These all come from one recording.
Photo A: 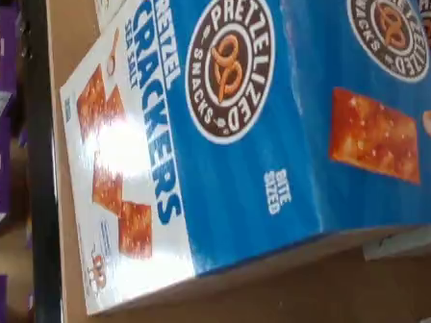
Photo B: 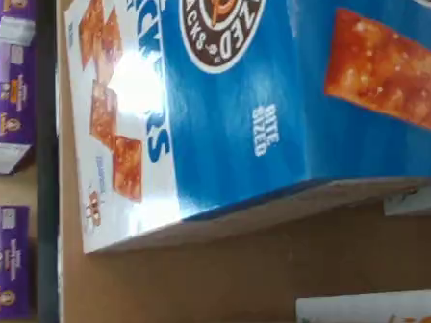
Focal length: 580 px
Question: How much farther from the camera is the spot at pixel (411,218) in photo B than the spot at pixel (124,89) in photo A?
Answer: 14.6 centimeters

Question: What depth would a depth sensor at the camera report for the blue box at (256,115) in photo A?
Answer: roughly 19.5 centimeters

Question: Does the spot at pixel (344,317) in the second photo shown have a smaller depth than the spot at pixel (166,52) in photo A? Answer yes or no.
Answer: no

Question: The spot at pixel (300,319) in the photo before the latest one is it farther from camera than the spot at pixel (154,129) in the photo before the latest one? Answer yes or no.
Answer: yes

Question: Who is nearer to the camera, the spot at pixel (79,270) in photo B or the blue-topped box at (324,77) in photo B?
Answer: the blue-topped box at (324,77) in photo B

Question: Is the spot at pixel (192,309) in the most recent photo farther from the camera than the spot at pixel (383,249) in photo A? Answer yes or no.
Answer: no

